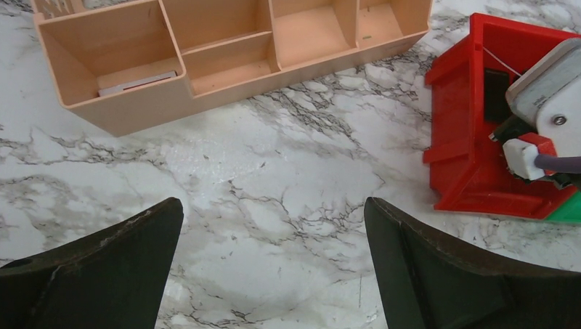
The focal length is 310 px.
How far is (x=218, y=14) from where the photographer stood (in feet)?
0.87

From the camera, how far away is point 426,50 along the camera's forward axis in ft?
1.18

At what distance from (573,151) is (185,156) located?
0.28 meters

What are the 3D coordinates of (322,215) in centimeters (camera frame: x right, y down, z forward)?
(3.1, 5.1, 31.3)

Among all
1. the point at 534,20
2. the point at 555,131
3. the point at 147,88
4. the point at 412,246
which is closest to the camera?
the point at 412,246

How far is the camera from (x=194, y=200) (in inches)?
11.62

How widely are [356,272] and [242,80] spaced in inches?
8.69

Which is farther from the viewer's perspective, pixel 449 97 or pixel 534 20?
pixel 534 20

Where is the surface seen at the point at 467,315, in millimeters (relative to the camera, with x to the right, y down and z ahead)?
(38, 33, 67)

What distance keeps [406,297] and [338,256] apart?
0.22 meters

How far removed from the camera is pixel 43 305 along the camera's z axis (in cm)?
6.3

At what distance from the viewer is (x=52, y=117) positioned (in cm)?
28.4

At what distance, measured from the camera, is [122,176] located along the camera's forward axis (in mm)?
287

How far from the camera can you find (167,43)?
28.3 cm

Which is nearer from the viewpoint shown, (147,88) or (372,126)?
(147,88)

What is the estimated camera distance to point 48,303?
0.06m

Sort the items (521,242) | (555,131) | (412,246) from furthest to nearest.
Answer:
(521,242)
(555,131)
(412,246)

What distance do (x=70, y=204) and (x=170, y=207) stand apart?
0.674 feet

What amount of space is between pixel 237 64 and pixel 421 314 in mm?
269

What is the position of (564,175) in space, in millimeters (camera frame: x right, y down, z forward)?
(189, 8, 214)

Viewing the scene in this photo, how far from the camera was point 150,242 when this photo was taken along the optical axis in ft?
0.37

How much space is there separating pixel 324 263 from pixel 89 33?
27.9 cm
